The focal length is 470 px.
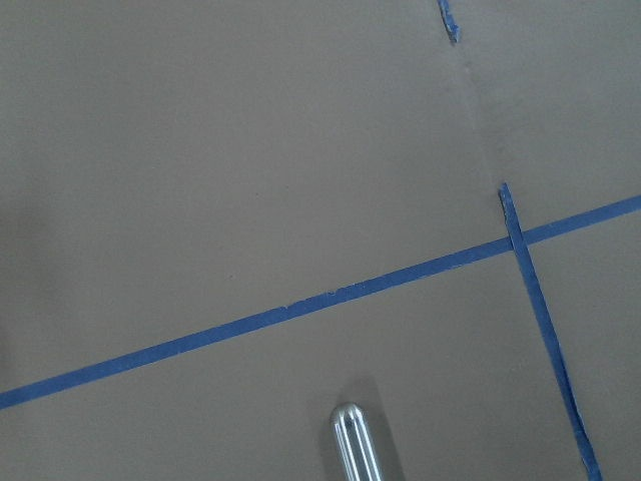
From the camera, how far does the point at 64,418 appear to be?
0.297m

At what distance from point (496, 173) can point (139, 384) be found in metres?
0.278

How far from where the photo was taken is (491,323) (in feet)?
1.040

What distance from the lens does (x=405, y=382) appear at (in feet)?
1.019

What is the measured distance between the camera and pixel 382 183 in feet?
1.050

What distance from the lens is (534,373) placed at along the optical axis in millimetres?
316

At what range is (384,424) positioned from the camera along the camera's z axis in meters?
0.308

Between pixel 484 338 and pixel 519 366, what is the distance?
0.030m

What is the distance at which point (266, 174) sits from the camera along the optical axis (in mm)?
316

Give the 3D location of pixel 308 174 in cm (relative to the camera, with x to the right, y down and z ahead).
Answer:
(-0.8, -4.7, 31.8)

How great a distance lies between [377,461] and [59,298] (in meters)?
0.231

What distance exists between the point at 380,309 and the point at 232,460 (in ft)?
0.449

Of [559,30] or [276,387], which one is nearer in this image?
[276,387]

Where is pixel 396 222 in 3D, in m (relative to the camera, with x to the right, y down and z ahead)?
(0.051, -0.014, 0.319)

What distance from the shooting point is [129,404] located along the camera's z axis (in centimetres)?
29.9

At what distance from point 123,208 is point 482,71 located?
0.265 m

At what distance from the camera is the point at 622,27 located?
0.340m

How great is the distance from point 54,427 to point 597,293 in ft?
1.220

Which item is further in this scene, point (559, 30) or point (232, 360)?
point (559, 30)

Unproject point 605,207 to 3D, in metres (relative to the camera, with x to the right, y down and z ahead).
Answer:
(0.200, -0.025, 0.328)
